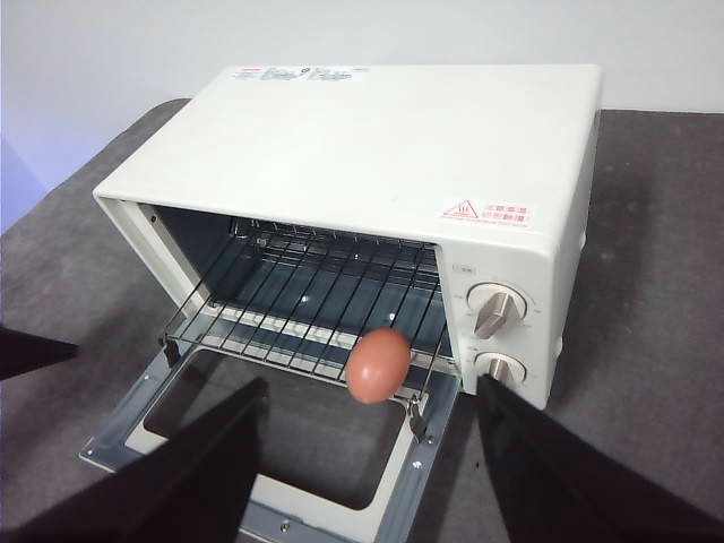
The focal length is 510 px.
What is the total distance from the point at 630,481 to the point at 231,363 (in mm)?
489

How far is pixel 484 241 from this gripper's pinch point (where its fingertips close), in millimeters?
178

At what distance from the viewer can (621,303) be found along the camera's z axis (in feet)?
1.57

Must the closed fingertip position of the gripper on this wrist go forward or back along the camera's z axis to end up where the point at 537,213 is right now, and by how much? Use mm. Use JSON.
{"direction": "forward", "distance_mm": 166}

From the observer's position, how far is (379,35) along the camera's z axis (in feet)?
2.41

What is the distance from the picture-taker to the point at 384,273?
1.753ft

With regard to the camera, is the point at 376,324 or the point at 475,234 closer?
the point at 475,234

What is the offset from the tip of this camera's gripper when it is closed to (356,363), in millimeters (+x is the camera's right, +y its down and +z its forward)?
(-12, 40, 256)

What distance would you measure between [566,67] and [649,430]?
28.6 cm

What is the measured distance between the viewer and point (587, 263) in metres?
0.52

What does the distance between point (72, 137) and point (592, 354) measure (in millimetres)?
1212

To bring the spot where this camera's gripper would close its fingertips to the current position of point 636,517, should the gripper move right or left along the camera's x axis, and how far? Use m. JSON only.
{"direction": "right", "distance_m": 0.034}

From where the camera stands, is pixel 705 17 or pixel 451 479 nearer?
pixel 451 479

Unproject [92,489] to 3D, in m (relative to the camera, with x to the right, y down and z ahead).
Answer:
(-0.041, 0.032, 0.075)

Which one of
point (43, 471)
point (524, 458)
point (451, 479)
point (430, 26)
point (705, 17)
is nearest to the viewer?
point (524, 458)

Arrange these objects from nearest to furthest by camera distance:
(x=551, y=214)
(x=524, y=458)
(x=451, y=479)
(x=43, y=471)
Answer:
(x=524, y=458) → (x=551, y=214) → (x=451, y=479) → (x=43, y=471)

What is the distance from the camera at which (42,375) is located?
1.863 ft

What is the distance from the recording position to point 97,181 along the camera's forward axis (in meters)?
0.84

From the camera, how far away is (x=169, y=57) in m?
0.91

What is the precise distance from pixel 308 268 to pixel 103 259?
0.32 m

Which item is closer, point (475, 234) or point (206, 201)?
point (475, 234)

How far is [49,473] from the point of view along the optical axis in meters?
0.48

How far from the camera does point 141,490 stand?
0.244ft

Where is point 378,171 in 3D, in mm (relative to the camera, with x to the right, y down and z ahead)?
(5, -68, 349)

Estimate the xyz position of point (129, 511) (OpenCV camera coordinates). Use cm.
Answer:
(-3.3, 3.3, 6.9)

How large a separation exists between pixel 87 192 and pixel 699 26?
2.874 ft

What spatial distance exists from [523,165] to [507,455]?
10.01 inches
